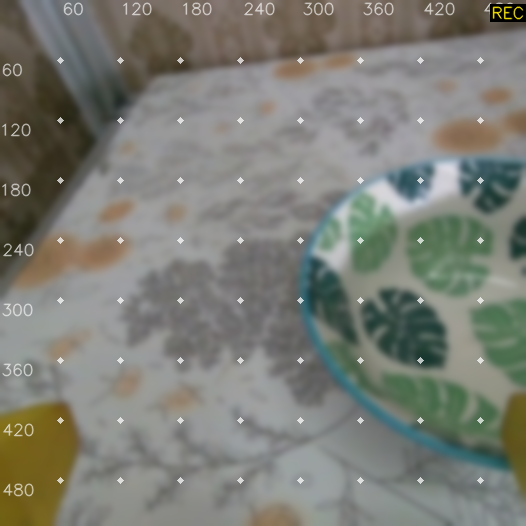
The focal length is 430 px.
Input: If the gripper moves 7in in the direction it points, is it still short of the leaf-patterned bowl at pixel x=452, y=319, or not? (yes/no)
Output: no
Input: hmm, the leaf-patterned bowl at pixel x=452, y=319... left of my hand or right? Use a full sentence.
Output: In the photo, the leaf-patterned bowl at pixel x=452, y=319 is found to the right of the gripper.
